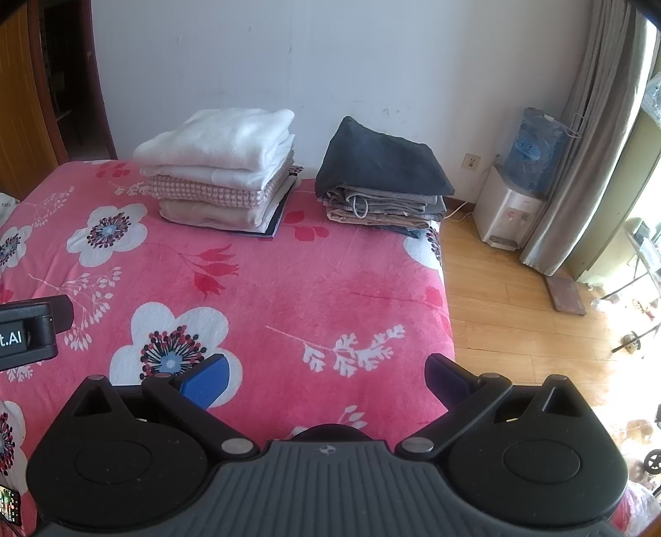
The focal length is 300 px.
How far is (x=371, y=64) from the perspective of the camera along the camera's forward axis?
1.105 metres

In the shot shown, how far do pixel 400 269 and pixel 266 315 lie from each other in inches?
11.17

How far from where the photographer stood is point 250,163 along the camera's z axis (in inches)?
20.28

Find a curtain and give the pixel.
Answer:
[580, 141]

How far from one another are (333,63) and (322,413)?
4.504ft

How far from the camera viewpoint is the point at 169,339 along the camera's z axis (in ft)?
1.586

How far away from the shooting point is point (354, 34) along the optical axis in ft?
3.289

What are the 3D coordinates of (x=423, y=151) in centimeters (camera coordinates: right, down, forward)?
(22.6, -31.4, 65.9)

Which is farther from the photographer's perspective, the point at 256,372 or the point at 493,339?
the point at 493,339

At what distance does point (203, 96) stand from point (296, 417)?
5.187 ft

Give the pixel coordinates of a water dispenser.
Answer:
(508, 207)

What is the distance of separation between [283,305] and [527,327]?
3.871ft

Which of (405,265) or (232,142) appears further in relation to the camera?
(405,265)

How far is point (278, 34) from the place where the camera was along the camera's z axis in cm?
103.5

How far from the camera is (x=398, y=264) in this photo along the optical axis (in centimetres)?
62.8

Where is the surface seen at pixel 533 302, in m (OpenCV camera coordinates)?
(1.004, 0.089, 1.269)

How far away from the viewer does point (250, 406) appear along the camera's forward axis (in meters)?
0.430

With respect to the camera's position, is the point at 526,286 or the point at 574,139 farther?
the point at 526,286

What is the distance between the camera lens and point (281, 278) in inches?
23.11
